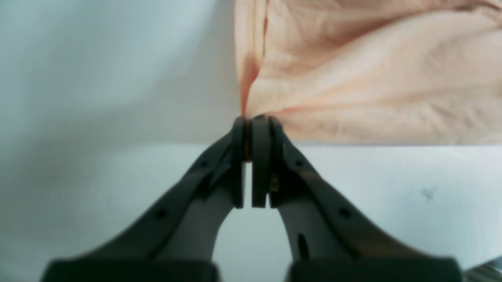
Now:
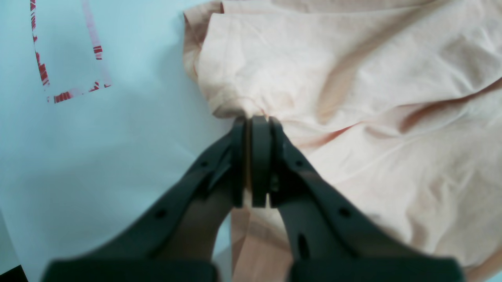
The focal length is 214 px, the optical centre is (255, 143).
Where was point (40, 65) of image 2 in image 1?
out of view
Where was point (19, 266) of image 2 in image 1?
out of view
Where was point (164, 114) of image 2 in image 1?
out of view
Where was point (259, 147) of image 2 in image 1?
moved
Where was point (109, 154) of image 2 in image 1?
[113, 13]
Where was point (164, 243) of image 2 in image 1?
on the gripper
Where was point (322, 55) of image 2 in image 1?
out of view
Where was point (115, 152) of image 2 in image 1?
[122, 13]
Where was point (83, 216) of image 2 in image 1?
[52, 75]
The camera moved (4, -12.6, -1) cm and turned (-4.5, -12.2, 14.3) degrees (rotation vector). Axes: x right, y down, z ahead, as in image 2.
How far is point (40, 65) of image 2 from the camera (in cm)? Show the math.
Match in image 1: out of view, so can't triangulate
Depth by eye ≈ 24.7 cm
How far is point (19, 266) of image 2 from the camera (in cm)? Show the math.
Match in image 1: out of view, so can't triangulate
Depth by eye ≈ 28.0 cm
